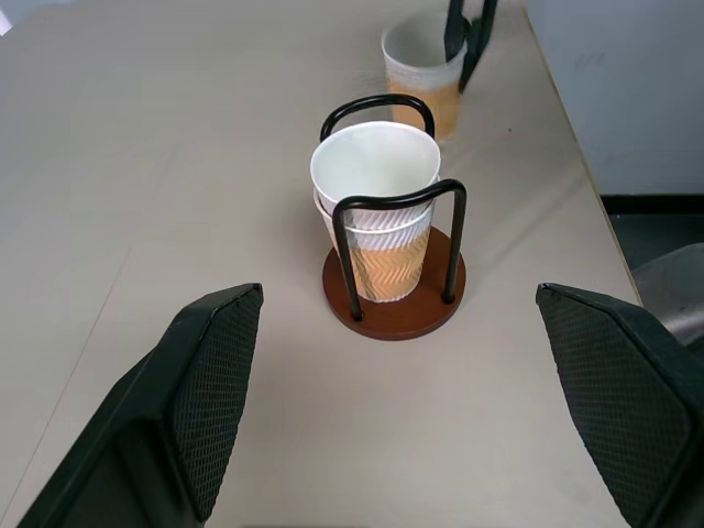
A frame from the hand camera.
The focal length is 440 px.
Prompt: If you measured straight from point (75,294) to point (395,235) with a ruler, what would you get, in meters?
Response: My estimate is 0.28 meters.

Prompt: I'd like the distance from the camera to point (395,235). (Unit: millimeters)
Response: Depth: 242 millimeters.

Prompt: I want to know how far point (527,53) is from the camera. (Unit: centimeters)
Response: 47 centimeters from the camera.

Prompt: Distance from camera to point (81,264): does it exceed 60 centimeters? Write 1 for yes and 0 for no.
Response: 0

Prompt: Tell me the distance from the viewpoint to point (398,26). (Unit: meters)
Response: 0.36 meters, roughly.

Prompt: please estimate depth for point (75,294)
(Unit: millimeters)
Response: I'd estimate 350 millimeters.

